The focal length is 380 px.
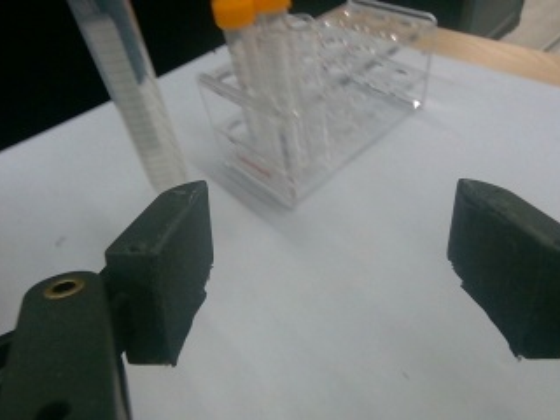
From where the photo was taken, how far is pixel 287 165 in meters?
0.230

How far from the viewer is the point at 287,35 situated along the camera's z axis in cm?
20.9

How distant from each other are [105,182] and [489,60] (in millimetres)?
392

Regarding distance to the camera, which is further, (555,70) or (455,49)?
(455,49)

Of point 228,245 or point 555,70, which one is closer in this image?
point 228,245

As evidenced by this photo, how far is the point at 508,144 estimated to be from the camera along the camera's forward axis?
267mm

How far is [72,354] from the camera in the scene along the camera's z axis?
0.056 meters

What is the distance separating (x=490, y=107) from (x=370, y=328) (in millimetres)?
221

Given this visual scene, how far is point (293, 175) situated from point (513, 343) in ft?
0.568

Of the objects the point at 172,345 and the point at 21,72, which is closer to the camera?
the point at 172,345

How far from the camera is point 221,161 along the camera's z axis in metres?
0.302

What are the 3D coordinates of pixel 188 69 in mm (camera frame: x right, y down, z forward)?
(-101, -157, 429)

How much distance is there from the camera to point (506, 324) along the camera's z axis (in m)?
0.079

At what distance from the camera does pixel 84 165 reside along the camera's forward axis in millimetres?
326

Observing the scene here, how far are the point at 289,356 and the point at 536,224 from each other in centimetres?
14.1

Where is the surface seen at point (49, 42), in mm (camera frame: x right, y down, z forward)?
(-271, -197, 464)

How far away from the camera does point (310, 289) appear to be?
212 mm
